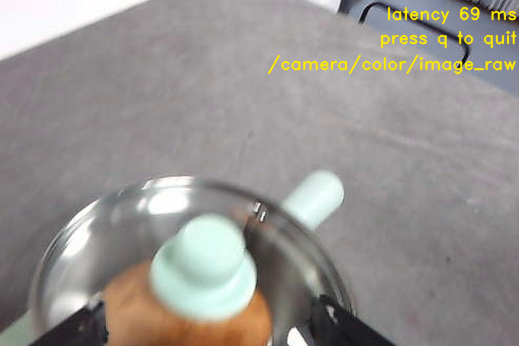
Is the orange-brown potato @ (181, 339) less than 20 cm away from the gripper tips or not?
yes
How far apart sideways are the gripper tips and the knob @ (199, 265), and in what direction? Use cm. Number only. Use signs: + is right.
-0.6
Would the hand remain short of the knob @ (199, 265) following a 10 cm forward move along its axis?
no
